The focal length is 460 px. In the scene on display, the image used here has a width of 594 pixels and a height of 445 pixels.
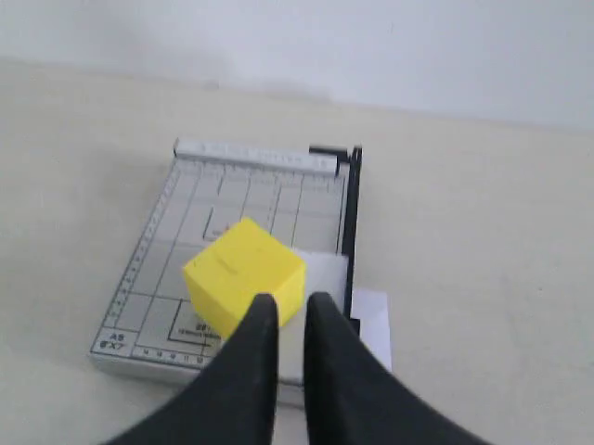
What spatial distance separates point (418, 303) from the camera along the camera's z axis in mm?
405

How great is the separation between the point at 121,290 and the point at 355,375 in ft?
1.077

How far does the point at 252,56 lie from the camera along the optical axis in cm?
55.0

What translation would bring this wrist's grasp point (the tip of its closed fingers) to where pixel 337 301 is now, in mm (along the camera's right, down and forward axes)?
(35, 49, 242)

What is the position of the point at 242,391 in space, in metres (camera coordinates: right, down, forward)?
(-0.008, 0.031, 0.074)

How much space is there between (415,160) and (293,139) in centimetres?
14.1

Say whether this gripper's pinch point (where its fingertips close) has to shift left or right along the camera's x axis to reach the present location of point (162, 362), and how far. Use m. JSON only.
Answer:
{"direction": "left", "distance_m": 0.093}

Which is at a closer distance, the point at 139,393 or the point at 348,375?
the point at 348,375

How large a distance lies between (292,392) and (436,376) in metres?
0.120

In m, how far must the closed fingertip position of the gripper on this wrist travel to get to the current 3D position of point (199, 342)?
0.243

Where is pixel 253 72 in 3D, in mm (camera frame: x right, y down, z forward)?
(-48, -154, 569)

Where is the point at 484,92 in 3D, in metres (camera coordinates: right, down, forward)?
(0.221, -0.121, 0.532)

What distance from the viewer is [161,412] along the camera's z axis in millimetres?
67

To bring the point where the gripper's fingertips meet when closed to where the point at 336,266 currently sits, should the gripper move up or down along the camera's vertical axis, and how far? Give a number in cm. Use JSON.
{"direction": "down", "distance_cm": 2.4}

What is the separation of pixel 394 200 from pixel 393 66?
161mm

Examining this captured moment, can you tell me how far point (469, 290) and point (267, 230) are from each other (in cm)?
18.8

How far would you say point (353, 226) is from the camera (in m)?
0.405

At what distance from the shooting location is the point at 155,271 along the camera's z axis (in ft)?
1.248

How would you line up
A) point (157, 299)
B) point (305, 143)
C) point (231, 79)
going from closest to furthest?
1. point (157, 299)
2. point (305, 143)
3. point (231, 79)

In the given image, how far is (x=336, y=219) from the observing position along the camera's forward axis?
16.34 inches

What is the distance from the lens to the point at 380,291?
1.354ft

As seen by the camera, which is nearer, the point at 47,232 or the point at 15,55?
the point at 47,232

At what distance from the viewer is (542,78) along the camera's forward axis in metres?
0.505

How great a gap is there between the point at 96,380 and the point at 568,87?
1.792ft

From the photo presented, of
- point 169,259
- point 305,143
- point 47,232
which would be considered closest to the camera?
point 169,259

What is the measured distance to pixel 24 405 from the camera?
1.145 feet

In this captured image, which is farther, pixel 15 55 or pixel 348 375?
pixel 15 55
